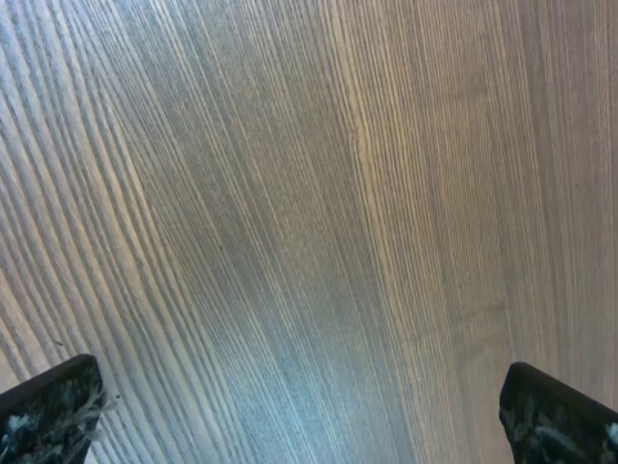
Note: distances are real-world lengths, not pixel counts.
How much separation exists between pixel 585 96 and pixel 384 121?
0.160 meters

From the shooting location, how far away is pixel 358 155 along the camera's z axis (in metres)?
0.258

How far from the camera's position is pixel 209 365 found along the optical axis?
0.885ft

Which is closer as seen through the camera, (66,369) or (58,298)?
(66,369)

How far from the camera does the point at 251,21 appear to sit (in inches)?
8.61

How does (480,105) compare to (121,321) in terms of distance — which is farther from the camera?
(480,105)

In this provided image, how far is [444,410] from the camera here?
34.7cm

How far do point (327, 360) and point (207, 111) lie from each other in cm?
18.4

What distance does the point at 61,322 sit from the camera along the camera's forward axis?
0.769ft

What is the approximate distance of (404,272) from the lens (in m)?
0.294

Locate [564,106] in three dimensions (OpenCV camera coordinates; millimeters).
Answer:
(181, -89, 295)

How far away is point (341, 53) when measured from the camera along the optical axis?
238 millimetres

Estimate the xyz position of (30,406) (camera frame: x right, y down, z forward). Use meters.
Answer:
(-0.048, 0.030, 0.071)

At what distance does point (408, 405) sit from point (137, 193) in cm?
25.8

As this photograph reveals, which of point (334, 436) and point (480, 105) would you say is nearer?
point (480, 105)

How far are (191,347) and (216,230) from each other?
7.8 cm

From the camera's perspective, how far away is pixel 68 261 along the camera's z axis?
226 millimetres

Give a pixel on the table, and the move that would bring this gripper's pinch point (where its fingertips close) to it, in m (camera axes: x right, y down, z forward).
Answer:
(319, 193), offset (0.008, -0.057, 0.163)
